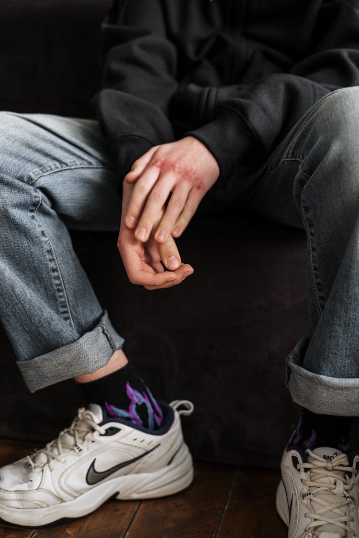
Is the rolled jean cuff @ (72, 356) more distant from the camera than 54 cm?
Yes.
So how far away from us is the spot at pixel (126, 450) in this picture? Measure in cm.
113.4
The sneaker laces @ (65, 440) — depth? Measure in cm.
113.0
Depth of the black sock @ (125, 397) from the viewer? Measure in cm.
114.2
